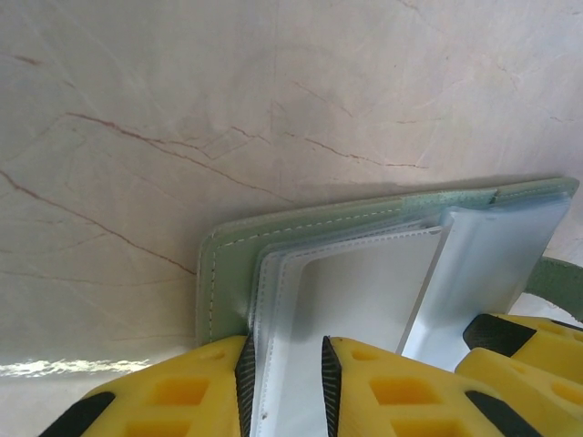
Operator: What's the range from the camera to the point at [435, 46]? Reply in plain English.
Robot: The camera is separated from the point at [435, 46] by 8.5 cm.
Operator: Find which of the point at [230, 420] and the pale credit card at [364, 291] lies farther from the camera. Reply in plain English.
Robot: Comparing the pale credit card at [364, 291] and the point at [230, 420], the more distant object is the pale credit card at [364, 291].
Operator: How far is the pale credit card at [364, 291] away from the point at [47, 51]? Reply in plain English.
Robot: The segment joining the pale credit card at [364, 291] and the point at [47, 51] has a length of 9.2 cm.
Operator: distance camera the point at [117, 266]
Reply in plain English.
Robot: In camera coordinates, the point at [117, 266] has a depth of 7.4 cm.
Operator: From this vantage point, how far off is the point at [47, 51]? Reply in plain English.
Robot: The picture puts the point at [47, 51] at a depth of 5.3 cm.
